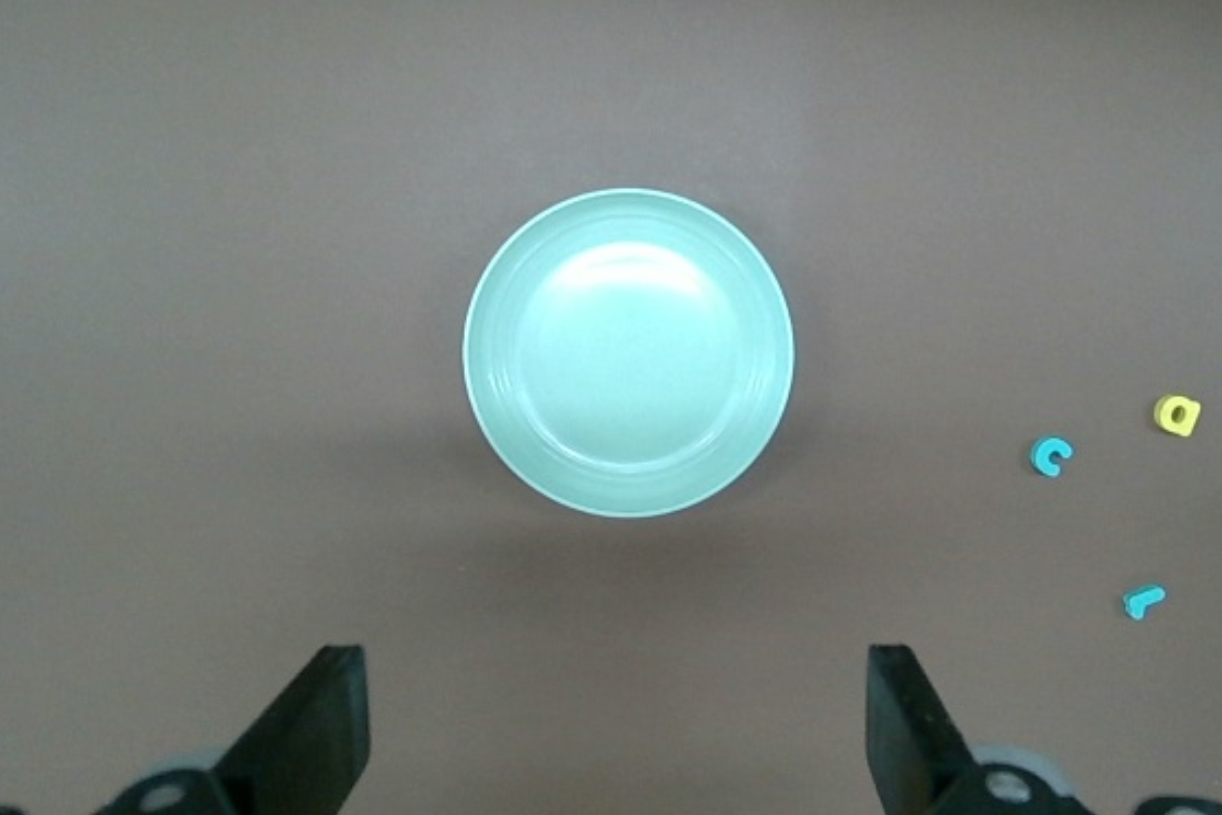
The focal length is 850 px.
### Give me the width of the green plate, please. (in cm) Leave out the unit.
19.8

